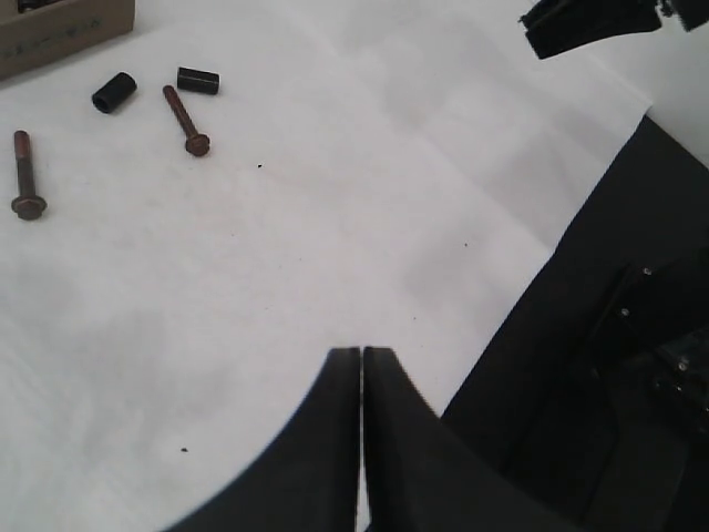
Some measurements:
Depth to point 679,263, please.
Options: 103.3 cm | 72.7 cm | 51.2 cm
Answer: 51.2 cm
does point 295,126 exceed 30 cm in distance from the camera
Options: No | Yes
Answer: Yes
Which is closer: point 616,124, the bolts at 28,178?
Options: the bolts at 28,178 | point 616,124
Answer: the bolts at 28,178
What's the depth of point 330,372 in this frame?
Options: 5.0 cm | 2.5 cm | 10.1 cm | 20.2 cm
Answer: 10.1 cm
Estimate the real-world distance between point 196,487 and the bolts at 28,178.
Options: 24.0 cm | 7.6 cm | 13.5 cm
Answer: 24.0 cm
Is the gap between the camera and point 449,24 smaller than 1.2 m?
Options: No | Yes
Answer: Yes
